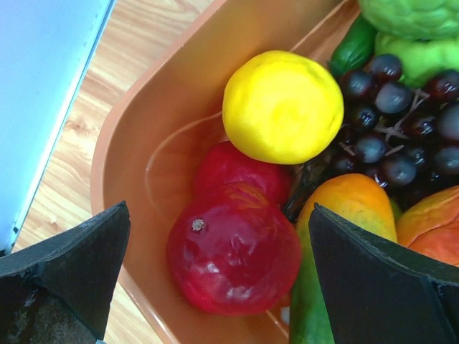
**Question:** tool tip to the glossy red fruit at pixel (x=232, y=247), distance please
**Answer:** 19 millimetres

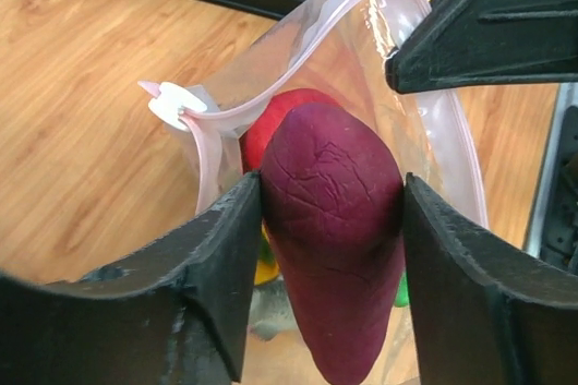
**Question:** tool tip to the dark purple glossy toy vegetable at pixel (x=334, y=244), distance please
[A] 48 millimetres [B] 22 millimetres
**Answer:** B

